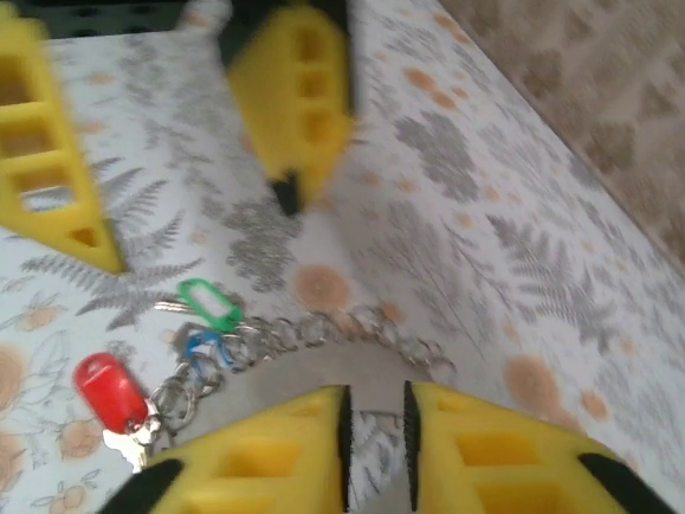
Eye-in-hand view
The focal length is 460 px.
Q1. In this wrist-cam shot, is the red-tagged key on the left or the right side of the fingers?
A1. left

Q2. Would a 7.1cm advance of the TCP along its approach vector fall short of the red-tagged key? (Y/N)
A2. Y

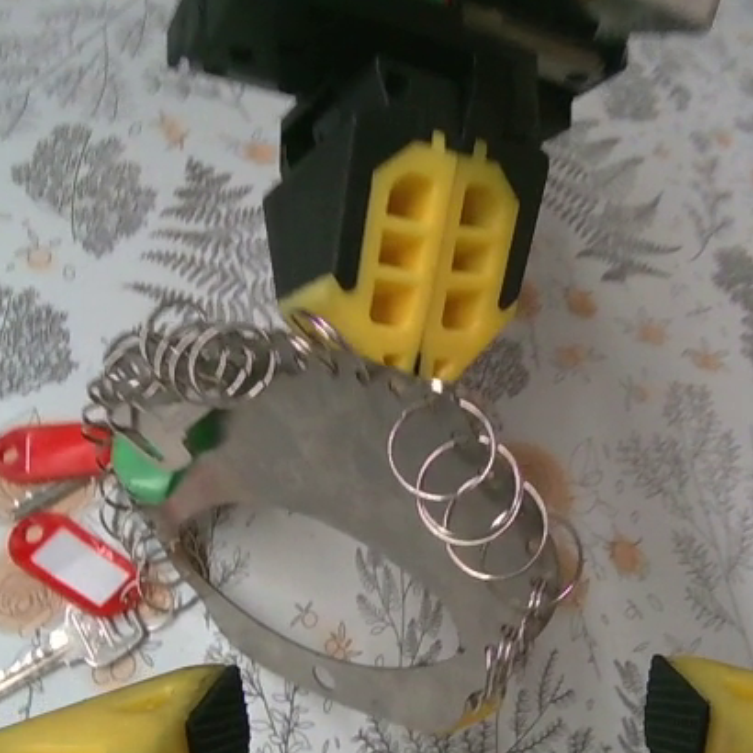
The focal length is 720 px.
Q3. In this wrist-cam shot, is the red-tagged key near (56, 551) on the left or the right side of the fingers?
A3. left

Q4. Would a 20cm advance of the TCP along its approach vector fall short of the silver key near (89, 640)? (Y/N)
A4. N

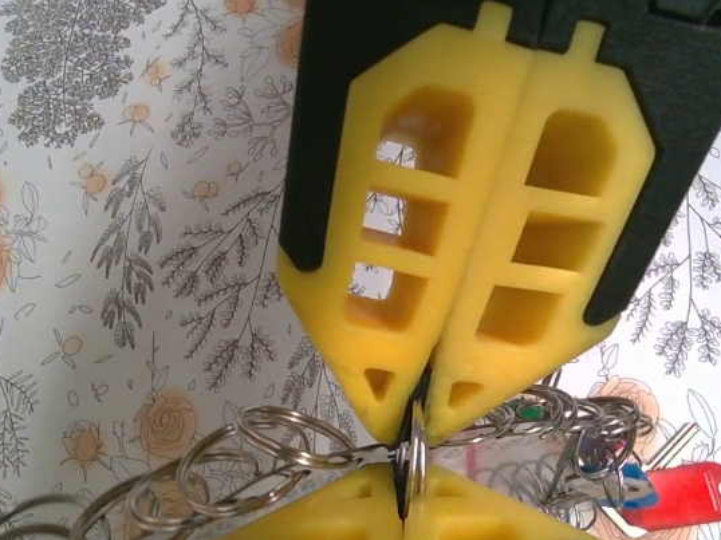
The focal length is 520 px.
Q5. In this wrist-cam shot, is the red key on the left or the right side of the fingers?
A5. right

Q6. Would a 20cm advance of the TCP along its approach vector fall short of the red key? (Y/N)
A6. N

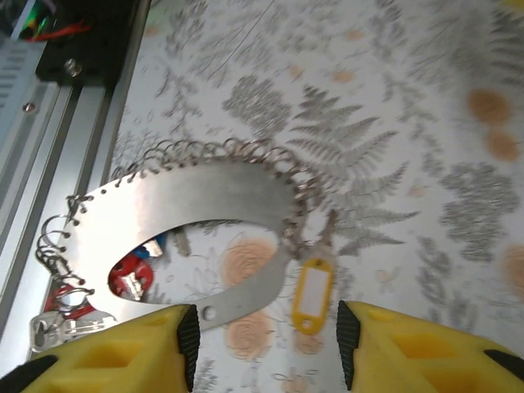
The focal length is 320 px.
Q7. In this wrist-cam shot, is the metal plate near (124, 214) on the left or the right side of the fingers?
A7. left

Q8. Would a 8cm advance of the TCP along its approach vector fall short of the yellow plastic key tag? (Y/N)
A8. Y

